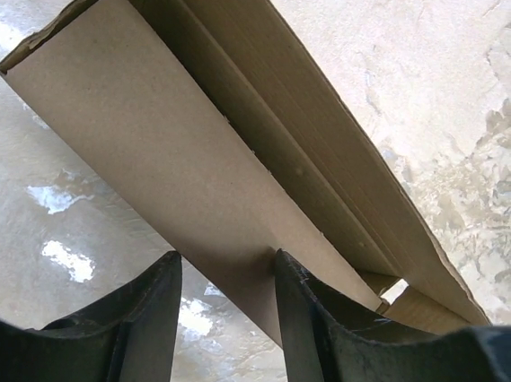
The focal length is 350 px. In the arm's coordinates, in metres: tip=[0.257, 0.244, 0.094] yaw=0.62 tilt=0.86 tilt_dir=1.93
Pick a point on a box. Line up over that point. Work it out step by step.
Box: at (101, 73)
Going straight down, the gripper lands at: (227, 258)
Gap right in the image ≈ -0.049 m
Gap up in the image ≈ 0.068 m
Image right, in the arm's axes = (cos(yaw), sin(yaw)) = (cos(0.62), sin(0.62)) = (0.814, 0.581)
Image up, in the arm's axes = (-sin(yaw), cos(yaw)) = (-0.581, 0.814)
Move = gap right × image right + gap up × image up = -0.049 × (0.814, 0.581) + 0.068 × (-0.581, 0.814) = (-0.079, 0.027) m
Target = tip + move = (0.257, 0.244) + (-0.079, 0.027) = (0.178, 0.271) m
Distance to move = √((-0.079)² + 0.027²) = 0.083 m
Lined up to begin with (within 0.02 m)? 0.083 ≥ 0.02, so no
